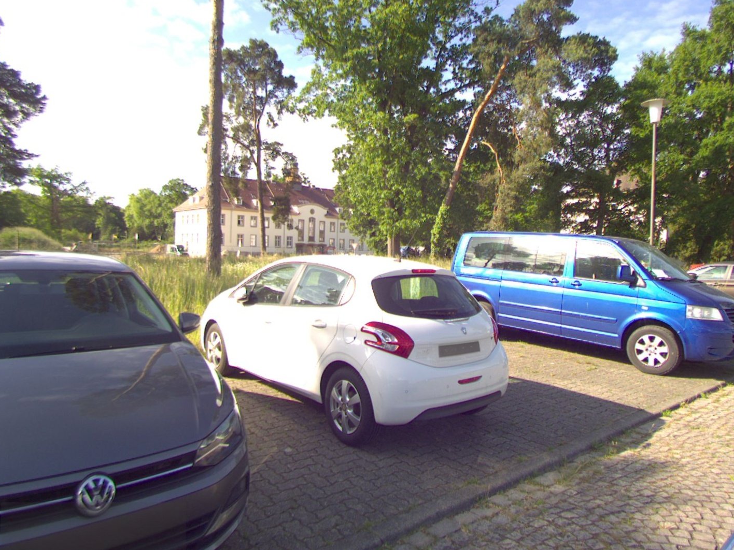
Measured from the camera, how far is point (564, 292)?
8.35m

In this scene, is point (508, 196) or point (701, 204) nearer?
point (508, 196)

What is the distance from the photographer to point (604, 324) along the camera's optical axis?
7.88 m

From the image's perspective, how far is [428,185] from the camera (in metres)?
39.3

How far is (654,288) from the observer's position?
24.2 ft

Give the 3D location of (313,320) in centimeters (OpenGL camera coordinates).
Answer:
(-48, -39, -461)

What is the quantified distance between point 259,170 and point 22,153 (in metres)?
19.5

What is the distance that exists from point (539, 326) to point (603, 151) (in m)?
43.6

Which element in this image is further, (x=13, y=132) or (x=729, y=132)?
(x=729, y=132)

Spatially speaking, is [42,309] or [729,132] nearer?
[42,309]

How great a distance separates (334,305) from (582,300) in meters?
5.17

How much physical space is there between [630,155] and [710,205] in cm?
921

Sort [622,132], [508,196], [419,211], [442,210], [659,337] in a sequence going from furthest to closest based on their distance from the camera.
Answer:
[622,132] > [419,211] > [442,210] > [508,196] > [659,337]

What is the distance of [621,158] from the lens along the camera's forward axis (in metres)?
48.2

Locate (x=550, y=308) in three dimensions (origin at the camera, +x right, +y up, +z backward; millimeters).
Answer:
(3004, -518, -8505)

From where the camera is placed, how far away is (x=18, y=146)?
3816 cm

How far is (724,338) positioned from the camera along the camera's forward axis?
6890mm

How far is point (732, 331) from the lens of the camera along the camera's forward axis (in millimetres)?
6928

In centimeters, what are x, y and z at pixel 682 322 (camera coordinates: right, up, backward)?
(427, -62, -711)

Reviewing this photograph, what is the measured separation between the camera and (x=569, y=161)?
45.5 meters

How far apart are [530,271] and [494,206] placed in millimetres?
30218

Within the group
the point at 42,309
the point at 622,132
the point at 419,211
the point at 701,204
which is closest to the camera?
the point at 42,309

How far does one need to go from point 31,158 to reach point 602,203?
47796 millimetres
